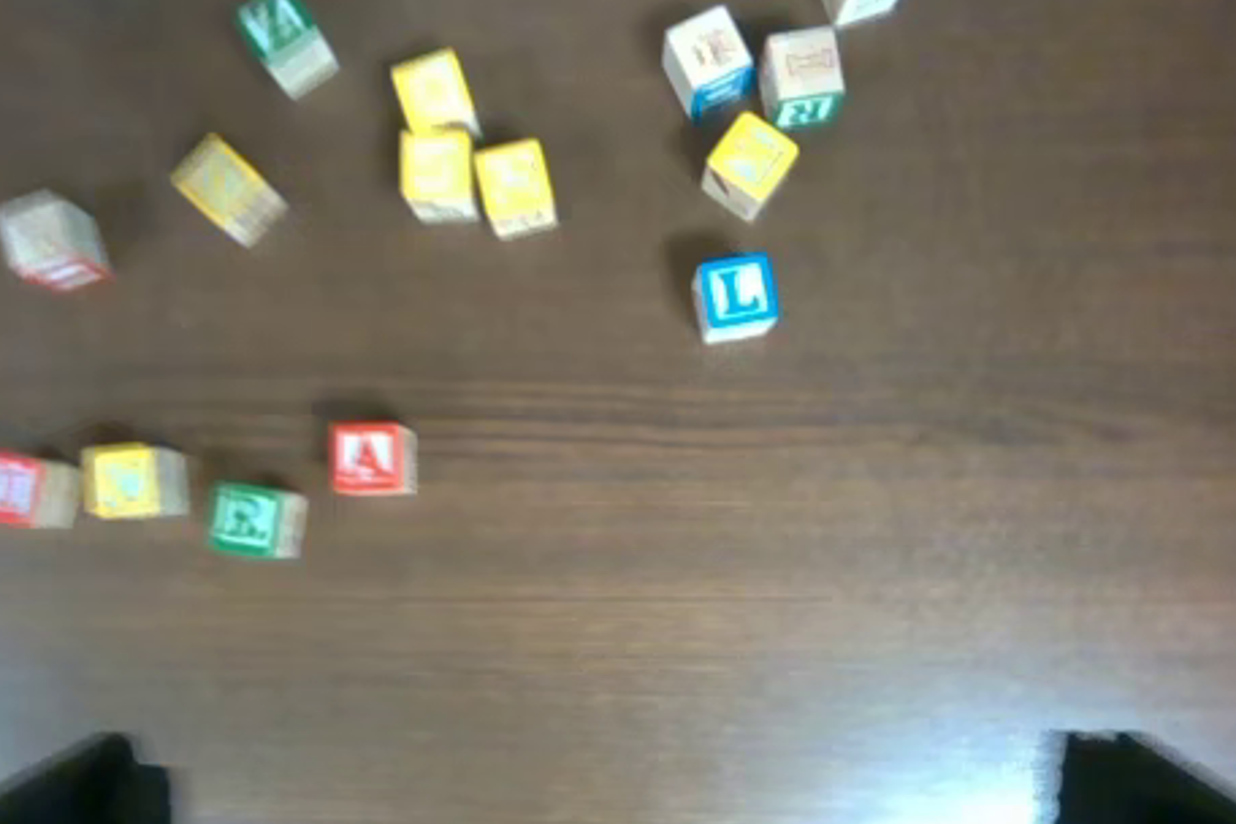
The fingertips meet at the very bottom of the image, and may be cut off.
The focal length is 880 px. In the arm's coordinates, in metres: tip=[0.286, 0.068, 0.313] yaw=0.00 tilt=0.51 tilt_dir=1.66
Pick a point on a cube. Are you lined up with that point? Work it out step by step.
Cube: at (708, 60)
Where the gripper would land: (598, 597)
Gap right in the picture: about 0.049 m
Gap up in the picture: about 0.245 m
Picture right, in the arm's axes = (cos(yaw), sin(yaw)) = (cos(0.00), sin(0.00)) = (1.000, 0.000)
Picture up, in the arm's axes = (-sin(yaw), cos(yaw)) = (0.000, 1.000)
Move = gap right * picture right + gap up * picture up = 0.049 * (1.000, 0.000) + 0.245 * (0.000, 1.000) = (0.049, 0.245) m
New position = tip + move = (0.286, 0.068) + (0.049, 0.245) = (0.335, 0.313) m
Length of the move = sqrt(0.049^2 + 0.245^2) = 0.250 m
Lined up (within 0.02 m)? 0.250 >= 0.02, so no
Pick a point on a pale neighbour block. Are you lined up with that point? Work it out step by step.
Pale neighbour block: at (508, 166)
Where the gripper would land: (598, 597)
Gap right in the picture: about -0.042 m
Gap up in the picture: about 0.196 m
Picture right, in the arm's axes = (cos(yaw), sin(yaw)) = (cos(0.00), sin(0.00)) = (1.000, 0.000)
Picture up, in the arm's axes = (-sin(yaw), cos(yaw)) = (0.000, 1.000)
Move = gap right * picture right + gap up * picture up = -0.042 * (1.000, 0.000) + 0.196 * (0.000, 1.000) = (-0.042, 0.196) m
New position = tip + move = (0.286, 0.068) + (-0.042, 0.196) = (0.244, 0.264) m
Length of the move = sqrt((-0.042)^2 + 0.196^2) = 0.200 m
Lined up (within 0.02 m)? 0.200 >= 0.02, so no
